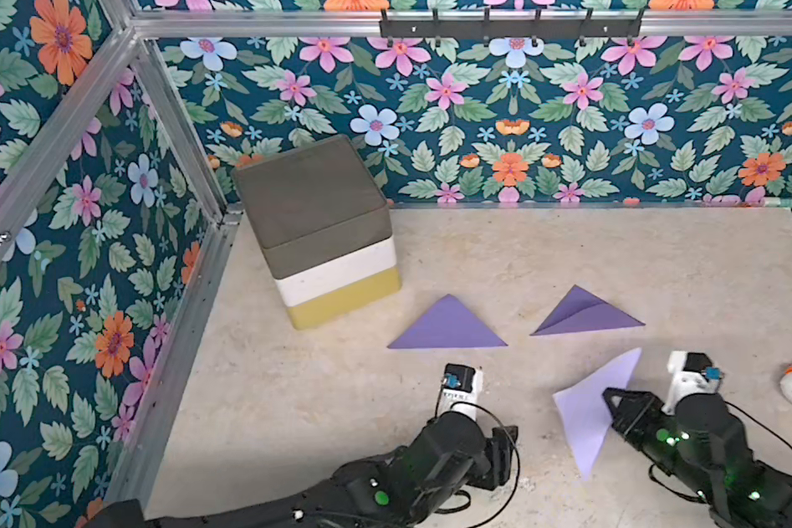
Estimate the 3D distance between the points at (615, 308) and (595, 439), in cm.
31.9
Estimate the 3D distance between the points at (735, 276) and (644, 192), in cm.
24.6
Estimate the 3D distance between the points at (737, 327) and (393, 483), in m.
0.692
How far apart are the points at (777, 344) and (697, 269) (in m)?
0.188
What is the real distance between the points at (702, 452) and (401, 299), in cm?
59.7
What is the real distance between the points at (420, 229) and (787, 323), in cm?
68.5
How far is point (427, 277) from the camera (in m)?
1.123
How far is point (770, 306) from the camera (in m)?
1.084
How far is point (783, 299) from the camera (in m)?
1.088
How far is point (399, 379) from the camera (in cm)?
99.0
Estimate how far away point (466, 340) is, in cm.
103.2
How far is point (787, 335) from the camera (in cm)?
105.9
